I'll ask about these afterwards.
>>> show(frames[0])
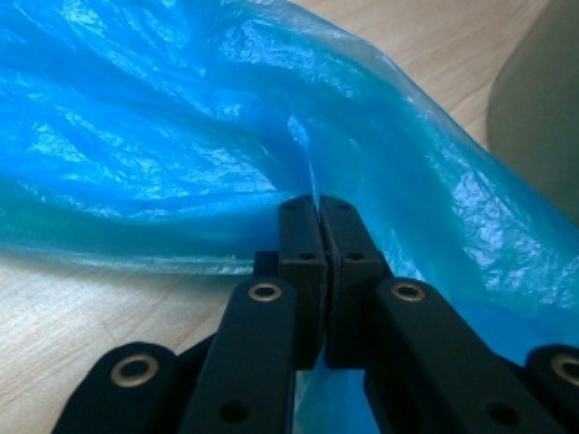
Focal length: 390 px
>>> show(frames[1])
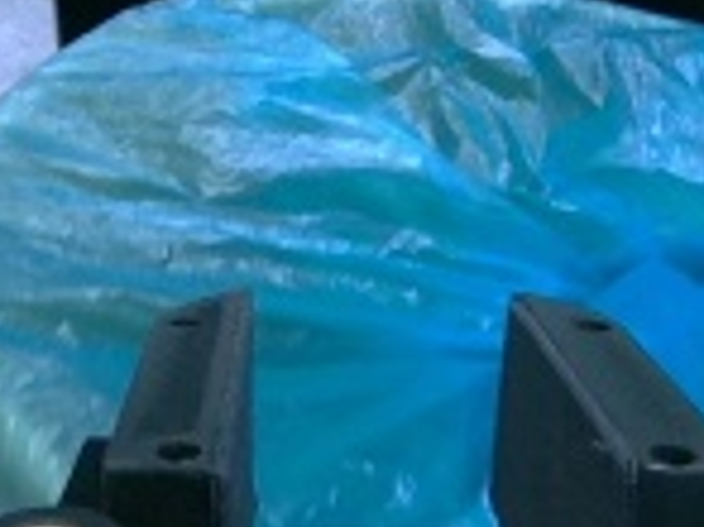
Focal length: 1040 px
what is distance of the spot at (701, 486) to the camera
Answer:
3.0 inches.
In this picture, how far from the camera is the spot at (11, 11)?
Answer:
86.8 inches.
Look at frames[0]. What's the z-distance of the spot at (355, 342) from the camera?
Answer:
3.2 inches.
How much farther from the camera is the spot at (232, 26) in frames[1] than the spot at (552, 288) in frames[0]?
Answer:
5.0 inches.
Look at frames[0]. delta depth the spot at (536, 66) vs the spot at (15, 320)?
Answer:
0.9 inches.
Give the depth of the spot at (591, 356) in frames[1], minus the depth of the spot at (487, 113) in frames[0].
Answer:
-2.7 inches.
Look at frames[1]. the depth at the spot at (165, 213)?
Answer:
7.6 inches.
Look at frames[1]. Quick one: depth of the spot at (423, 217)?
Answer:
7.8 inches.
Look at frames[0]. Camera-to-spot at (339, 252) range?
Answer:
3.2 inches.
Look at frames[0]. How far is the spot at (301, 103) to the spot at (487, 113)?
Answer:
3.2 inches.
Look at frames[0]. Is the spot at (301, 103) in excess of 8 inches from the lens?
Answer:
No.
